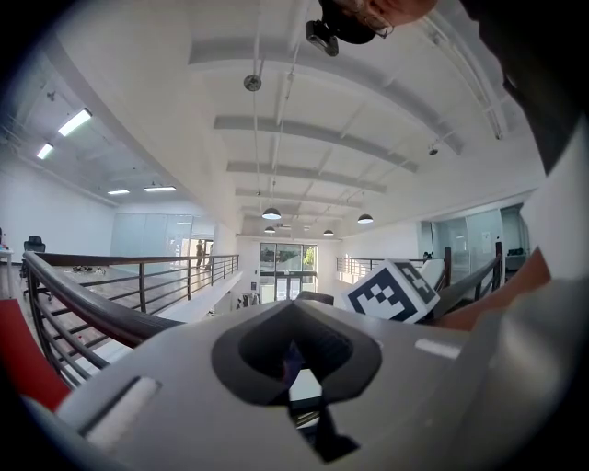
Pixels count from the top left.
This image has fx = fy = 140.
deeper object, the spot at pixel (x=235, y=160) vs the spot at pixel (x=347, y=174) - The spot at pixel (x=347, y=174)
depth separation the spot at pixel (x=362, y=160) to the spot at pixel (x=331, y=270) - 3.78 m
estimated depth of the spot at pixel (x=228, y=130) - 2.25 m
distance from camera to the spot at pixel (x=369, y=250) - 5.34 m
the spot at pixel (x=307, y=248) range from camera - 6.99 m
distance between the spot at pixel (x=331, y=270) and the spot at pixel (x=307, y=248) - 1.75 m
